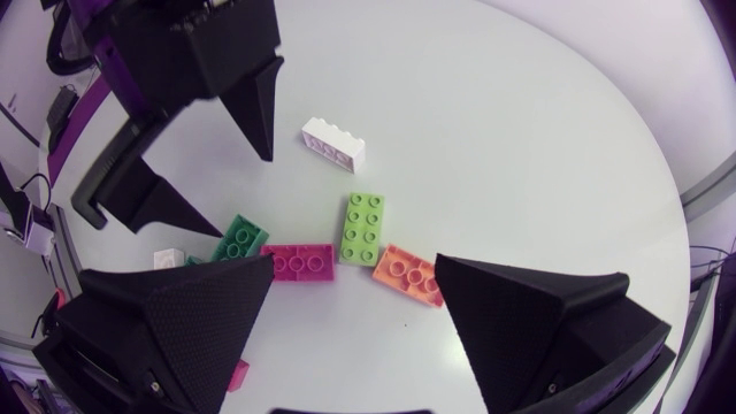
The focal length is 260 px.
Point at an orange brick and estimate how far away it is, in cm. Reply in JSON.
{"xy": [405, 274], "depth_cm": 20.4}
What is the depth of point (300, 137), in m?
0.281
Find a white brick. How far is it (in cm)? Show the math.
Position in the image: (334, 145)
Edges: (303, 128), (364, 159)
Size in the image = sqrt((364 - 303)^2 + (159 - 128)^2) = 68 px
Physical size ≈ 6.8 cm
Depth = focal length * physical size / size in the image = 260 * 6.8 / 68 = 26.0 cm
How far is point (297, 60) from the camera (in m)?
0.339
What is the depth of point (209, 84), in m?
0.068
